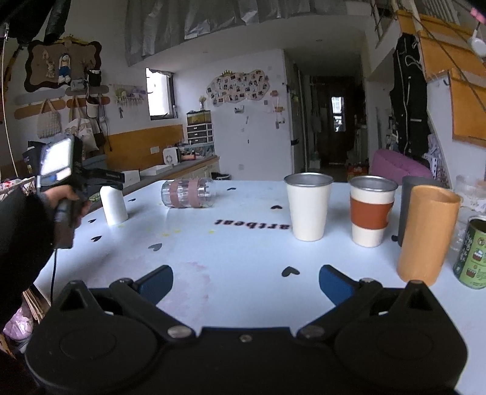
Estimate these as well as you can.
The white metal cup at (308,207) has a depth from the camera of 14 inches.
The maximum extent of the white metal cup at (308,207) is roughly 5 inches.
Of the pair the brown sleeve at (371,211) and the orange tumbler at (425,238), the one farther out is the brown sleeve.
